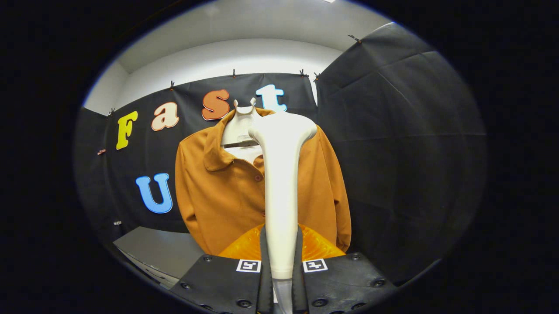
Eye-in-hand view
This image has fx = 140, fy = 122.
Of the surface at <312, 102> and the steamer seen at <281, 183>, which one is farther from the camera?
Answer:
the surface at <312, 102>
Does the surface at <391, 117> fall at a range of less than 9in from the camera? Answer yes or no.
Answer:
no
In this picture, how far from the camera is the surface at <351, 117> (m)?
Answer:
around 0.735m
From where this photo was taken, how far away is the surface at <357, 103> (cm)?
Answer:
around 66.3cm
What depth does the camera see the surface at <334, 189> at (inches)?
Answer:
around 14.4in
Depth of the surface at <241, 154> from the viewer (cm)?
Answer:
around 32.1cm
